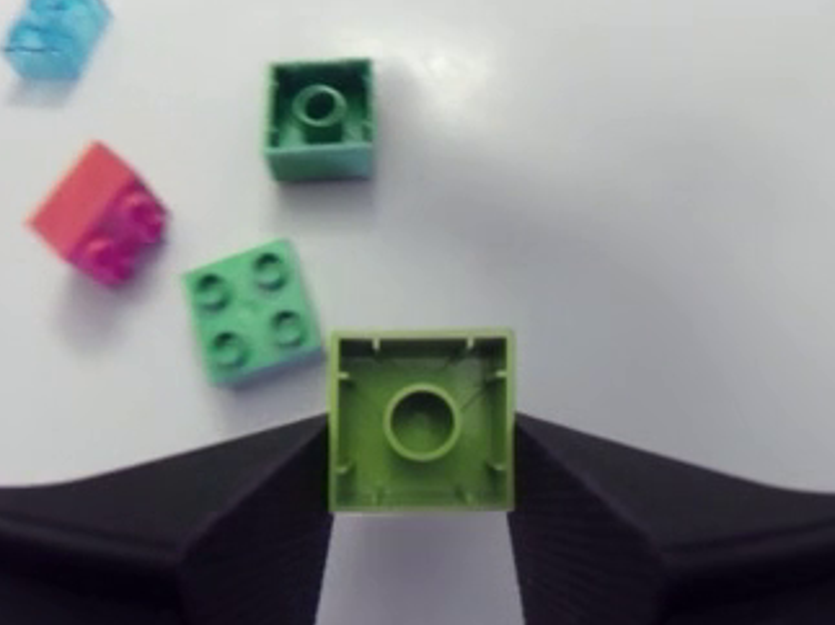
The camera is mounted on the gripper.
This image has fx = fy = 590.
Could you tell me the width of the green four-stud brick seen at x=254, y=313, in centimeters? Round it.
It measures about 3cm.
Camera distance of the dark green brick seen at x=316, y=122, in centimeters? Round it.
16cm.
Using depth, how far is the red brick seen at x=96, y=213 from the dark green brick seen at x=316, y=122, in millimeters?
Close to 66mm.
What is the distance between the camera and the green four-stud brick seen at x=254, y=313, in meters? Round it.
I'd estimate 0.15m.
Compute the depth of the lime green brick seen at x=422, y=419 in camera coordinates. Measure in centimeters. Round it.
About 10cm.
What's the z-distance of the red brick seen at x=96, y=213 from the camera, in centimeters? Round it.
It's about 14cm away.
